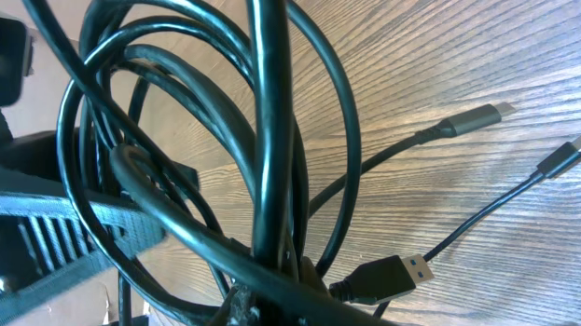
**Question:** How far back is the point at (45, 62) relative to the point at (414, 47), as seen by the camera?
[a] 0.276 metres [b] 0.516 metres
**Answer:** [b]

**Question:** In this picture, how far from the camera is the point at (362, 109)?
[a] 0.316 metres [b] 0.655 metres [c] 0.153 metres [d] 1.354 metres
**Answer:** [a]

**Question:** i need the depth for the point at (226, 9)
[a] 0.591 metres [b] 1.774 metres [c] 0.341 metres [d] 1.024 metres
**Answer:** [a]

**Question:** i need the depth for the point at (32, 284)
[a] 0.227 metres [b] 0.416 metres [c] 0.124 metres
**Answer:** [c]

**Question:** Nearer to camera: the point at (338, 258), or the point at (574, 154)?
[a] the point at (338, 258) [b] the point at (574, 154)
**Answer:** [b]

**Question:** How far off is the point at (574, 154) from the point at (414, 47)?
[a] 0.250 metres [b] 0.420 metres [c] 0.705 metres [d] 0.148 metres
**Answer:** [d]

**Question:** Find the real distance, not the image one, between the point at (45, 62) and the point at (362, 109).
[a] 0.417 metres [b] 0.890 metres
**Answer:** [b]

